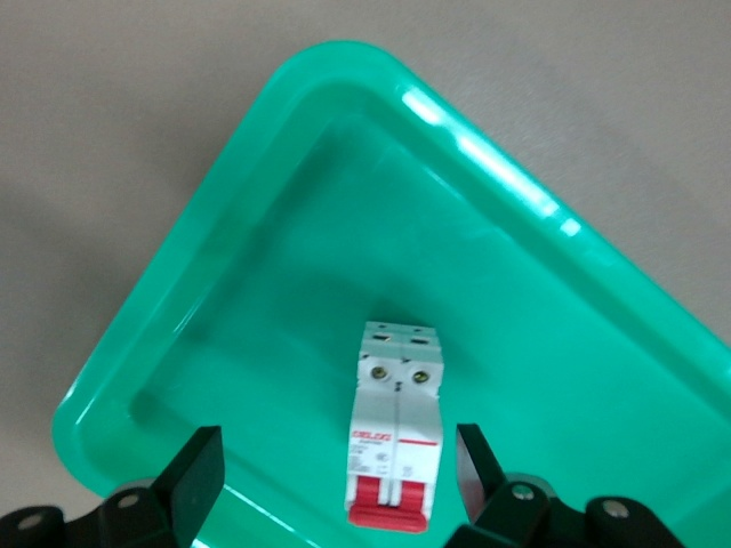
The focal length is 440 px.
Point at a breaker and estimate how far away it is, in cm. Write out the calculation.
Location: (394, 440)
Opposite edges: (350, 422), (442, 433)
Span in the image = √((442 - 350)² + (433 - 422)²) = 93 px
Actual span ≈ 3.4 cm
Distance from the camera = focal length · actual span / span in the image = 440 · 3.4 / 93 = 16.1 cm
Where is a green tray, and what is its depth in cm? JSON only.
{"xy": [286, 172], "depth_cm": 20.4}
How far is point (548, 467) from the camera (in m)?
0.240
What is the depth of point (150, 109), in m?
0.204
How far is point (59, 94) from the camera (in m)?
0.206
